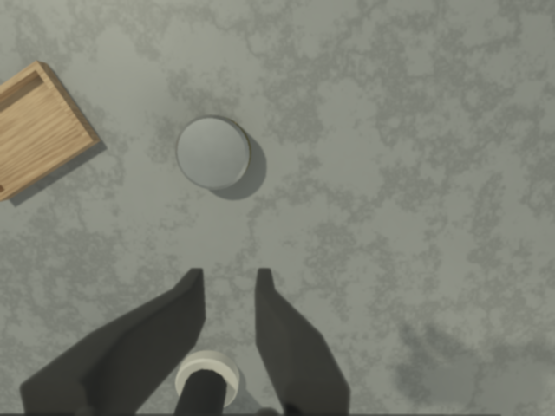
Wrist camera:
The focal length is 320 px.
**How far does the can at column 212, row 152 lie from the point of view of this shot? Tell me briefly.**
Approximately 35.9 cm.

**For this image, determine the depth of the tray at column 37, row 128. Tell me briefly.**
About 38.5 cm.

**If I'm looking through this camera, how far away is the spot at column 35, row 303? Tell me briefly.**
The camera is 44.5 cm from the spot at column 35, row 303.

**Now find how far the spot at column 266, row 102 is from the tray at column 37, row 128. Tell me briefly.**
Roughly 27.9 cm in a straight line.

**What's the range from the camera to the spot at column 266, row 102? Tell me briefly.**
37.9 cm.

